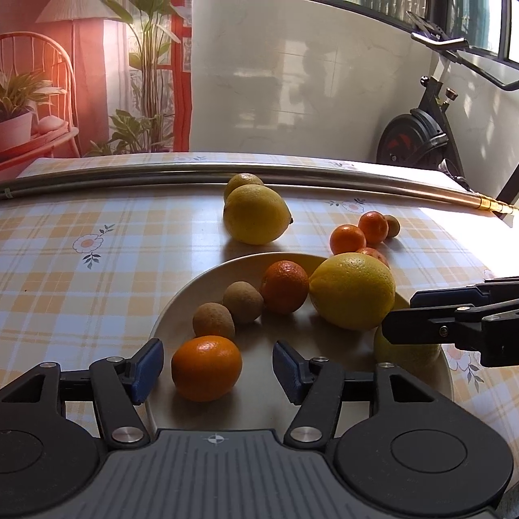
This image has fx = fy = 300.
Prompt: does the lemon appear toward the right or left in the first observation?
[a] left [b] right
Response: b

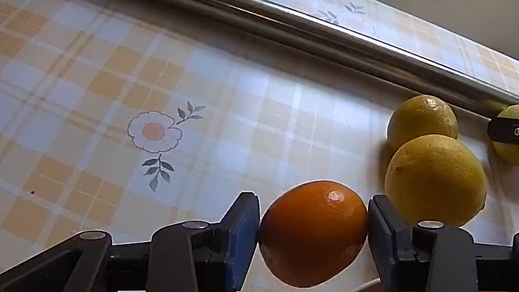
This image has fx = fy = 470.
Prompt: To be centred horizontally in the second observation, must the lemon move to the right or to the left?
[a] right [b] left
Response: b

